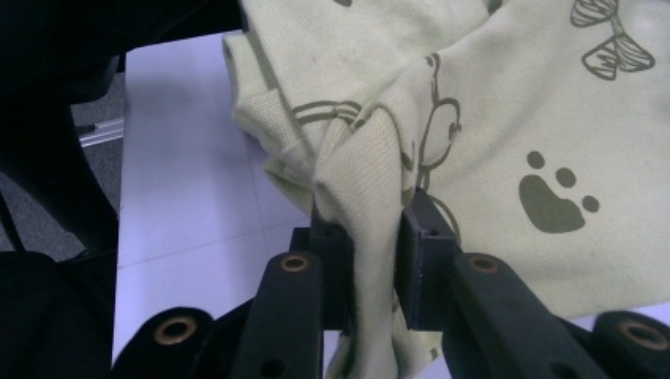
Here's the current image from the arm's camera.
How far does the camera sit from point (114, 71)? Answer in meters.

0.275

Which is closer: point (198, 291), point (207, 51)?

point (198, 291)

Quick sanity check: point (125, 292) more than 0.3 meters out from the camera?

No.

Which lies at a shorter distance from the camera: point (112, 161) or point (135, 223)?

point (135, 223)

